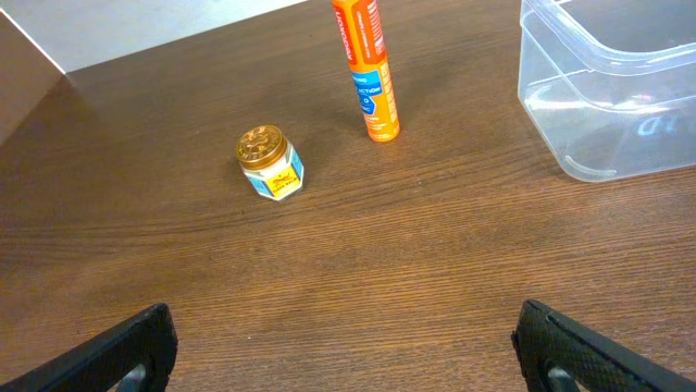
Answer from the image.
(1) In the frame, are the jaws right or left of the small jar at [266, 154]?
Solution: right
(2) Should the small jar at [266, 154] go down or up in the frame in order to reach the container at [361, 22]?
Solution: up
